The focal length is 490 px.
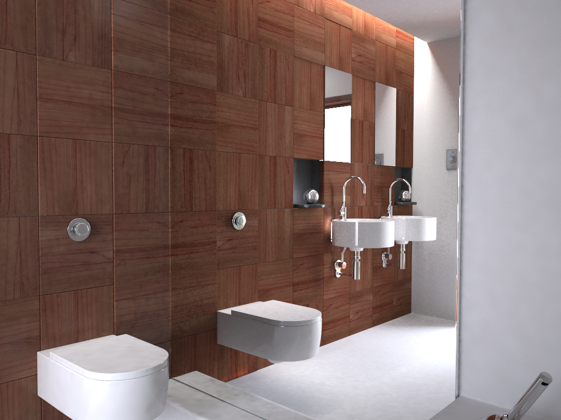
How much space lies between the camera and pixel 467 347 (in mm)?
1420

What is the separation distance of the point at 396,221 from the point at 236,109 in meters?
0.87

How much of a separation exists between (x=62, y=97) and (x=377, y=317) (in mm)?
1512

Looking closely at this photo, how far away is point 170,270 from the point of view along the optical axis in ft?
7.83

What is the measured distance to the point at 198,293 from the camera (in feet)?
7.36

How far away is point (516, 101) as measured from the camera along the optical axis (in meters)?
1.31

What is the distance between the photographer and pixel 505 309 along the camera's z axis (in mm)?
1343

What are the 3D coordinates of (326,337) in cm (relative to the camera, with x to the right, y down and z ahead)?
(17, 46, 174)

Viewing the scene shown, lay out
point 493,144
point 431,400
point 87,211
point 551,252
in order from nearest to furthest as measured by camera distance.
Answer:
1. point 551,252
2. point 493,144
3. point 431,400
4. point 87,211

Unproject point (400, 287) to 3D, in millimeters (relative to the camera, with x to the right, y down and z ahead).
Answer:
(381, 247, 1537)

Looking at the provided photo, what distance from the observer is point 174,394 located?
2.22m

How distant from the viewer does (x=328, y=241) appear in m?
1.73

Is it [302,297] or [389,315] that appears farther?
[302,297]

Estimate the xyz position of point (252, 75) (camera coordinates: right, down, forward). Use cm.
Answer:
(-11, -54, 197)

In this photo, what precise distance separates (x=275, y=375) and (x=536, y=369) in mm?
967

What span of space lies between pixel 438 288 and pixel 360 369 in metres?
0.41

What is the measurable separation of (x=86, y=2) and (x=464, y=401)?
6.79 ft

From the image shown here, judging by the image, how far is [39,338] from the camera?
1949mm

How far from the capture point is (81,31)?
2.04 meters

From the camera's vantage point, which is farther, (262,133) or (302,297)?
(262,133)

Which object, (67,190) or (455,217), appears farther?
(67,190)

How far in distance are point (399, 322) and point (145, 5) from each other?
1.79m

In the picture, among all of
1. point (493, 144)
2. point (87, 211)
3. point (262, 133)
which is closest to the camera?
point (493, 144)
